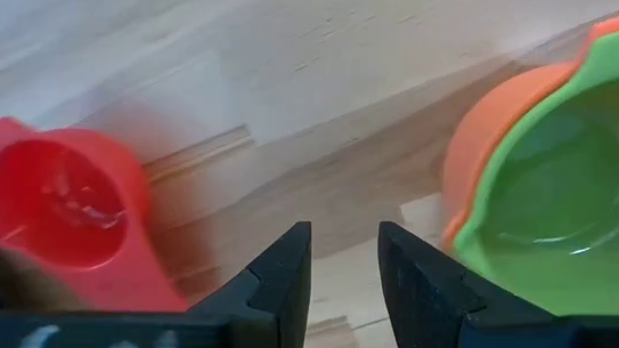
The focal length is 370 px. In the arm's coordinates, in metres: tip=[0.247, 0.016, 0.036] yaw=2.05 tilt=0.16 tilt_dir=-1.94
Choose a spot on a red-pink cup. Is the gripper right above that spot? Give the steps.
Red-pink cup: at (63, 213)
Going straight down, the gripper lands at: (352, 192)
Gap right in the image ≈ -0.128 m
Gap up in the image ≈ -0.010 m
Image right, in the arm's axes = (cos(yaw), sin(yaw)) = (cos(2.05), sin(2.05)) = (-0.461, 0.887)
Image up, in the arm's axes = (-sin(yaw), cos(yaw)) = (-0.887, -0.461)
Move = gap right · image right + gap up · image up = -0.128 · (-0.461, 0.887) + (-0.010) · (-0.887, -0.461) = (0.068, -0.109) m
Target = tip + move = (0.247, 0.016) + (0.068, -0.109) = (0.315, -0.093) m
Distance to move = √(0.068² + (-0.109)²) = 0.128 m
Lined up (within 0.02 m)? 0.128 ≥ 0.02, so no
